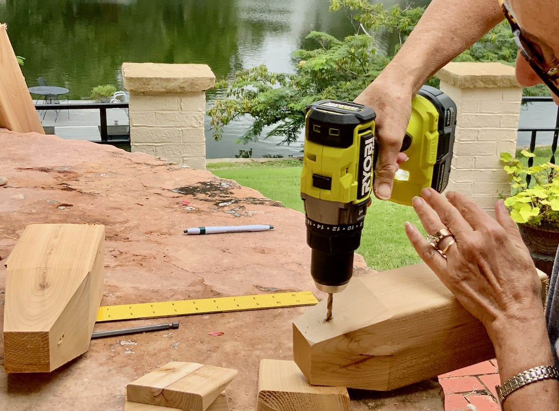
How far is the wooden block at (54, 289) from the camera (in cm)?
141.4
